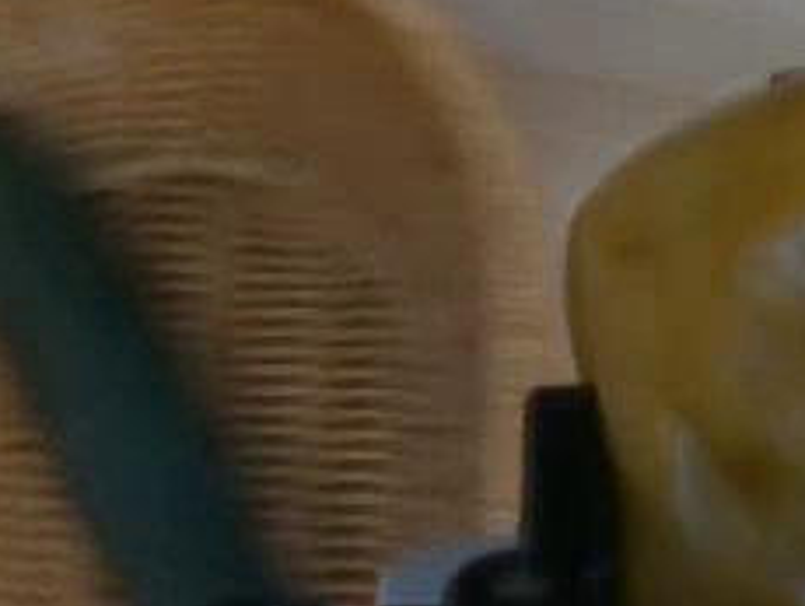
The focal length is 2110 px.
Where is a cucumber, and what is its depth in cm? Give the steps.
Location: (54, 278)
Opposite edges: (24, 395), (155, 329)
Size in pixels = √((155 - 24)² + (395 - 329)²) = 147 px
Real size ≈ 3.3 cm
Distance from the camera = focal length × real size / size in pixels = 2110 × 3.3 / 147 = 47.4 cm
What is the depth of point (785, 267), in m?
0.157
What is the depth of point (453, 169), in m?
0.481
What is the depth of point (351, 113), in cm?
50.6
